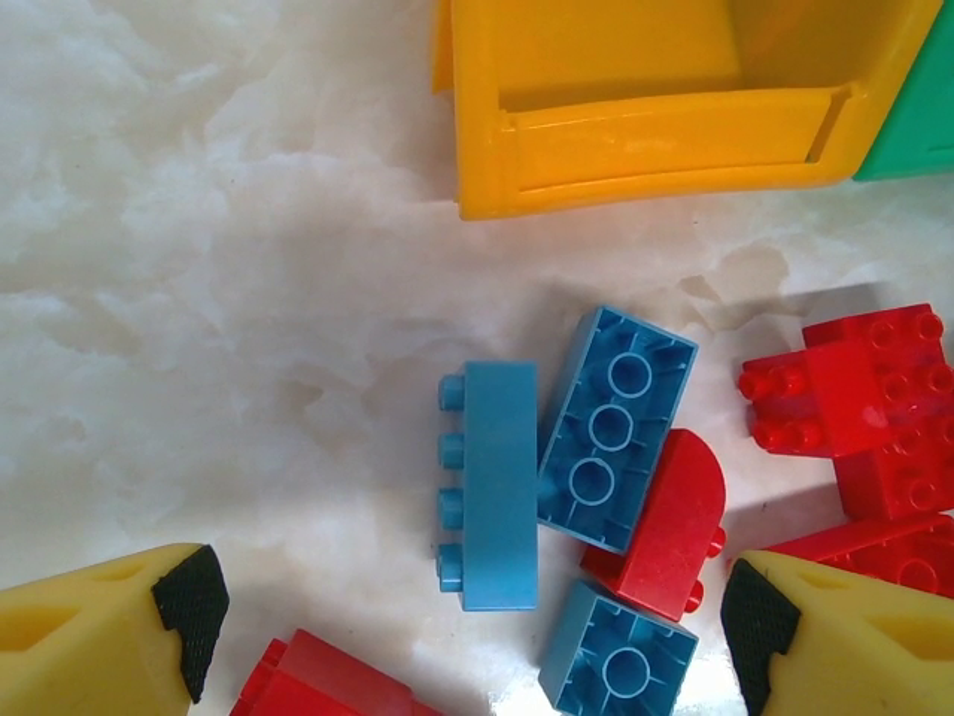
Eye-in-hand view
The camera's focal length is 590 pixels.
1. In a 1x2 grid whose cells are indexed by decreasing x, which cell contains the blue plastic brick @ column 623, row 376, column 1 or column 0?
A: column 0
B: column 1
A: column 0
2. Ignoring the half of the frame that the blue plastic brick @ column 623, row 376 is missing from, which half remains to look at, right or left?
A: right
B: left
A: right
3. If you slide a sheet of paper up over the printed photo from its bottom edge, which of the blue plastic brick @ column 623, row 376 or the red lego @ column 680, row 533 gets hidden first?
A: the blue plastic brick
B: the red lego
B: the red lego
